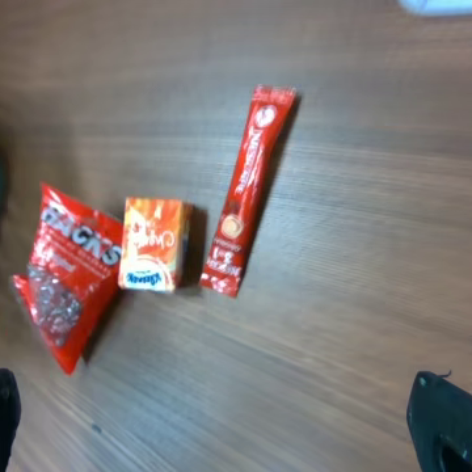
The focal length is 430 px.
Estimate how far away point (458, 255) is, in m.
0.240
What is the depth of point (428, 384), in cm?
8.7
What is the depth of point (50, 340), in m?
0.396
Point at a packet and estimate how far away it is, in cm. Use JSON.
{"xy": [67, 289], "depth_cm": 37.7}
